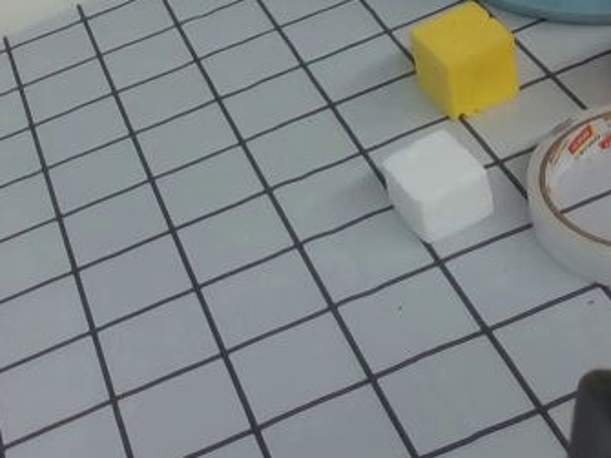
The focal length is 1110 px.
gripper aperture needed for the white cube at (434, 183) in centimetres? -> I'd say 3.9 centimetres.
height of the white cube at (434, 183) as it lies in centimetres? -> I'd say 2.8 centimetres.
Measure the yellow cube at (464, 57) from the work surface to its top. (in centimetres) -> It stands 3.6 centimetres high.
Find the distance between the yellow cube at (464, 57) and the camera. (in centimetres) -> Roughly 49.1 centimetres.
